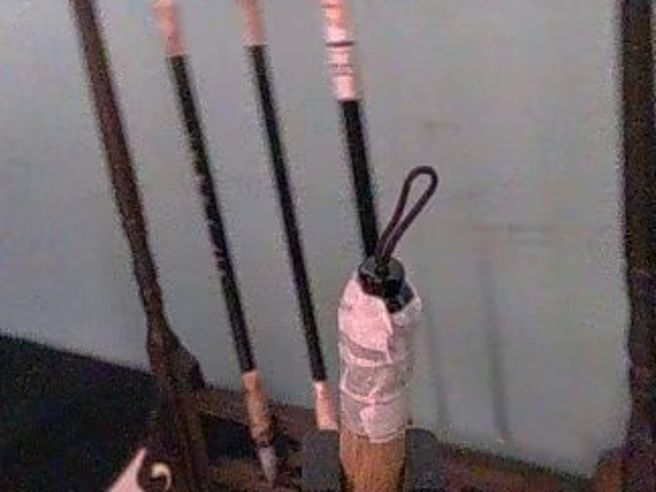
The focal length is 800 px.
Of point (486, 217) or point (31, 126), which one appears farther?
point (31, 126)

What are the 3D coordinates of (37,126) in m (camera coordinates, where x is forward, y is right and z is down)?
(0.641, -0.235, -0.097)

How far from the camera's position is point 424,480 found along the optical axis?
0.487 ft

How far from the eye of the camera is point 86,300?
71.1 cm

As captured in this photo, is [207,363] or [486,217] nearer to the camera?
[486,217]

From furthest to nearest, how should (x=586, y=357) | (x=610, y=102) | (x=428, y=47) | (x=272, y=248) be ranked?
1. (x=272, y=248)
2. (x=586, y=357)
3. (x=428, y=47)
4. (x=610, y=102)

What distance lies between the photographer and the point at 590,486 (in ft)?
1.07

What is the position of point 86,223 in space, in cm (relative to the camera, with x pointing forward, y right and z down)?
(66.1, -20.0, -1.9)

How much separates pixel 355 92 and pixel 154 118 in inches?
11.77

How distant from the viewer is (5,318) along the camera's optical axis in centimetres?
81.0

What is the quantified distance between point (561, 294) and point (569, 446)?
103 mm

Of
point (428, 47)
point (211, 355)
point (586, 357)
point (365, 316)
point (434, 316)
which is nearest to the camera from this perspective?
point (365, 316)

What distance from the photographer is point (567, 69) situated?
1.248 feet

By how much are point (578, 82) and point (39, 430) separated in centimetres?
48.9

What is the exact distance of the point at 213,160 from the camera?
0.54m

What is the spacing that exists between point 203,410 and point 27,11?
340mm

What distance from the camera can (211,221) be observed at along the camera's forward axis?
0.36 metres

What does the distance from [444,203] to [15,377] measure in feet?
1.52

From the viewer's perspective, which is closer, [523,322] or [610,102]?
[610,102]

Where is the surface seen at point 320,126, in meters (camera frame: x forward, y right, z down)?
(0.481, -0.004, -0.073)

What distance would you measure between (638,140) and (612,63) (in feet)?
0.43

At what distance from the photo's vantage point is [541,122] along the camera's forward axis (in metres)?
0.40

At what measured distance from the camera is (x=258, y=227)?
0.55 meters
